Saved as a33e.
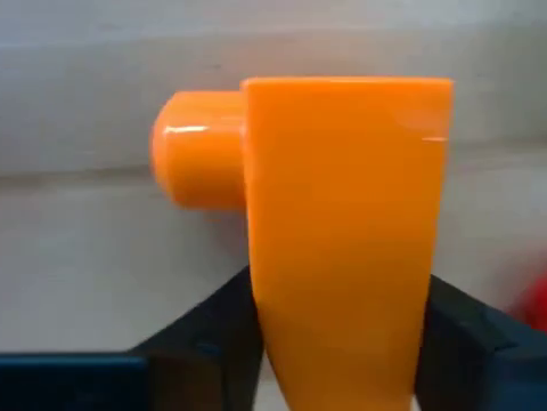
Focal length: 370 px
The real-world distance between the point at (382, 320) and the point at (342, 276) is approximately 14 mm.
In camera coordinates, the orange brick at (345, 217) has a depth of 71 mm.
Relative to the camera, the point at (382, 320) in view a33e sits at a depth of 77 mm.
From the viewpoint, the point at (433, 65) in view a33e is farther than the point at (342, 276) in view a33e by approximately 20 mm.
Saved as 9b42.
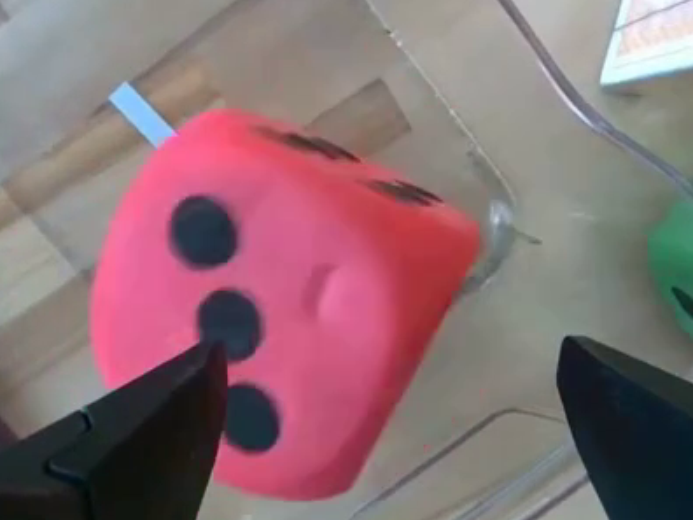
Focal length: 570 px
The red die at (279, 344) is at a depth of 134 mm.
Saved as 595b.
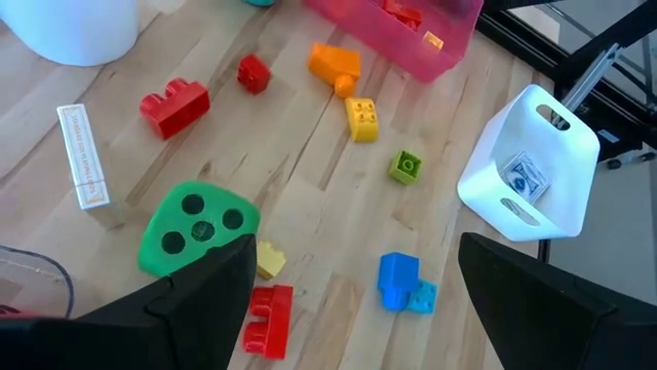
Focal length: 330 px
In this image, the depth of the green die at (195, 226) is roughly 258 mm.
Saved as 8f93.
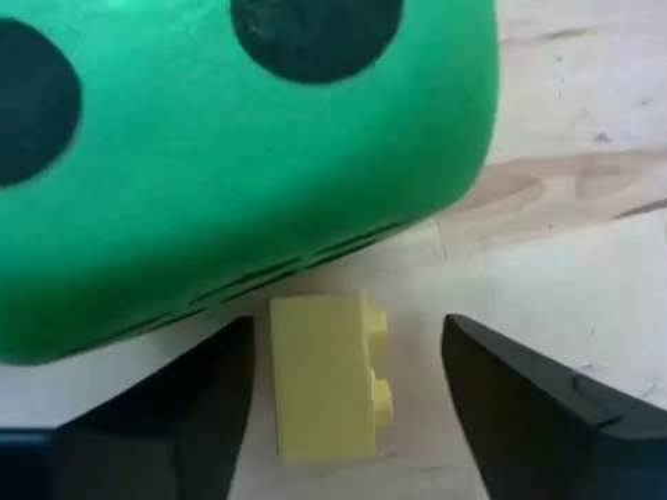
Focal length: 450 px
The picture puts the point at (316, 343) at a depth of 88 mm.
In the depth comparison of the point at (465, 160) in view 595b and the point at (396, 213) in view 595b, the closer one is the point at (396, 213) in view 595b.
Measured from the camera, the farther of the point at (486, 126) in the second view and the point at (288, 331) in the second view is the point at (486, 126) in the second view.
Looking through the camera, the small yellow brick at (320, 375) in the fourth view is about 88 mm away.
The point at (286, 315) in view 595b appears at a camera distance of 303 mm.
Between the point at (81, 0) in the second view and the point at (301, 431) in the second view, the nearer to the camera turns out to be the point at (301, 431) in the second view.
